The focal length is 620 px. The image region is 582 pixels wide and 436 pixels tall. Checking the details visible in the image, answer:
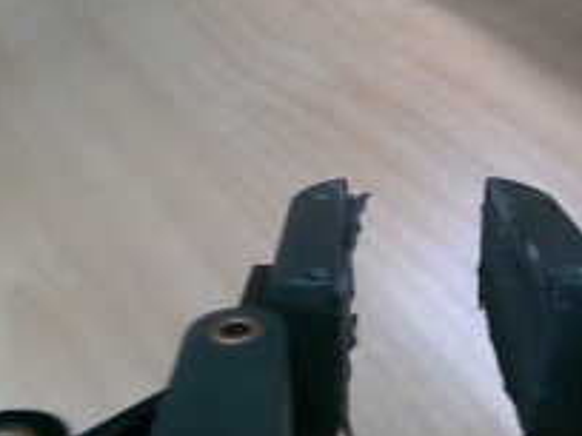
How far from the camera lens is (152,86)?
24.8 cm

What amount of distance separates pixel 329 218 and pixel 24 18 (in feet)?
0.842

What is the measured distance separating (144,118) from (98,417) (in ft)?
0.359

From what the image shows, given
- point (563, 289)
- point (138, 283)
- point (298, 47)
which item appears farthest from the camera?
point (298, 47)

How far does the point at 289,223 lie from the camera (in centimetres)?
9.1

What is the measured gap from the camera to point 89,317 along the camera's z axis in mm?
207

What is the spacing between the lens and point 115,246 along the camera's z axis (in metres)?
0.217

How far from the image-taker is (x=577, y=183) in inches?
6.85

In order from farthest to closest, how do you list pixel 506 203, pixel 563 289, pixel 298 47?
pixel 298 47
pixel 506 203
pixel 563 289

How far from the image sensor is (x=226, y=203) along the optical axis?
21.1 centimetres

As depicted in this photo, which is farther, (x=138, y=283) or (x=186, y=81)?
(x=186, y=81)

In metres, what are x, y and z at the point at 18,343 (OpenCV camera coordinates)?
(-0.086, 0.040, 0.211)

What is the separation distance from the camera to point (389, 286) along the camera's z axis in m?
0.179

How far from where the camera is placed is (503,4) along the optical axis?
0.214 meters

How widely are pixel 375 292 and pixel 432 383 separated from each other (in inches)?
1.22

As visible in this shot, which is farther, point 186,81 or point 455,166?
point 186,81

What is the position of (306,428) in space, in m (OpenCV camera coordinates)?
(0.002, 0.027, 0.080)

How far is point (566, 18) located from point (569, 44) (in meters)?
0.012

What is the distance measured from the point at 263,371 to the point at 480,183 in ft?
0.445

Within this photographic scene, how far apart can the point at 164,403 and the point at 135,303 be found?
14.6 centimetres

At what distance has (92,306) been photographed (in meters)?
0.209

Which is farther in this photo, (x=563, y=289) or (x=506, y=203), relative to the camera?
(x=506, y=203)

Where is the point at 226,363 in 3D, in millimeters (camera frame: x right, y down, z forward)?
(-7, 15, 67)
